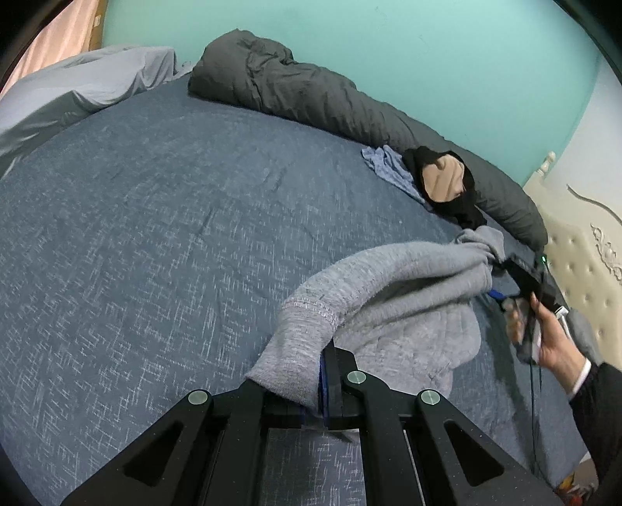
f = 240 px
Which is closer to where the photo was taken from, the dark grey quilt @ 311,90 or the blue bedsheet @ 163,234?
Going with the blue bedsheet.
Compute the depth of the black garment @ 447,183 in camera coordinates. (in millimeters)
568 millimeters or so.
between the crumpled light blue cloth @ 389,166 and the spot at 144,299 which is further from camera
The crumpled light blue cloth @ 389,166 is further away.
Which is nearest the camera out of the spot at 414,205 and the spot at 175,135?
I'd say the spot at 175,135.
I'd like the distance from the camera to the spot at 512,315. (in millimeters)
336 millimeters, roughly.
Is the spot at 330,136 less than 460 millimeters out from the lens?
no
